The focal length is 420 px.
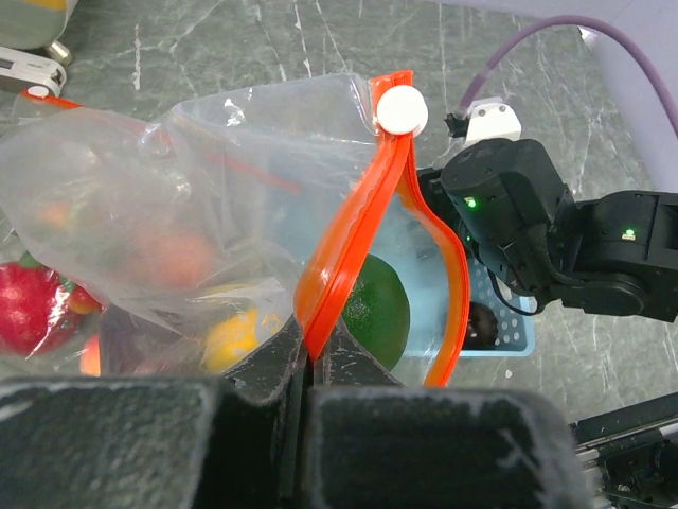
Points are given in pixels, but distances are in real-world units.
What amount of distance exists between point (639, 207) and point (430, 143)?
359mm

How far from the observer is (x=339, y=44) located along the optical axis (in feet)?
2.034

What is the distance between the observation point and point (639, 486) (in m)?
0.485

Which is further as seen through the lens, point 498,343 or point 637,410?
point 637,410

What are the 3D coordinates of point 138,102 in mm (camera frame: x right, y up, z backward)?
(-238, 184, -490)

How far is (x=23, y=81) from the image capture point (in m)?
0.434

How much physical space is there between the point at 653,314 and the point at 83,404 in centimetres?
34.1

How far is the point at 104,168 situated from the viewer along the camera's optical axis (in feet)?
1.102

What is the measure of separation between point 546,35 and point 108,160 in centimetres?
82.0

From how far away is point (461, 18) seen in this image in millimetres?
730

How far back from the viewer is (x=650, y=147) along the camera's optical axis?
0.768 m

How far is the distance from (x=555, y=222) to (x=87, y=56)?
54.1 cm

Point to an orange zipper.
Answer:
(366,233)

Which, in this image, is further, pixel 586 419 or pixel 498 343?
pixel 586 419

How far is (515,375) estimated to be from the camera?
0.503m

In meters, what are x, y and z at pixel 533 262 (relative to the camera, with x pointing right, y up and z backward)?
(0.145, -0.004, -0.306)

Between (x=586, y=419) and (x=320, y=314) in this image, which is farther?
(x=586, y=419)

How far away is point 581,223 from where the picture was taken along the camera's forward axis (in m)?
0.310

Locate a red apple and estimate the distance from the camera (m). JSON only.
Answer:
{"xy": [25, 308], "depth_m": 0.315}

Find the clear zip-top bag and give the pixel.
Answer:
(212, 191)
